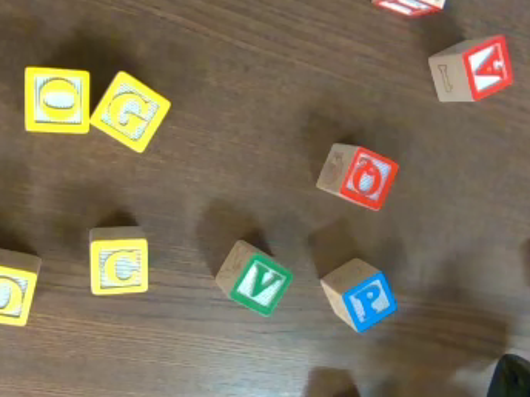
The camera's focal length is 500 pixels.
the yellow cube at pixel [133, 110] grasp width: 3.1 cm
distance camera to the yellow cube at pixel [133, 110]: 25.2 cm
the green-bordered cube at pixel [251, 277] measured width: 3.9 cm
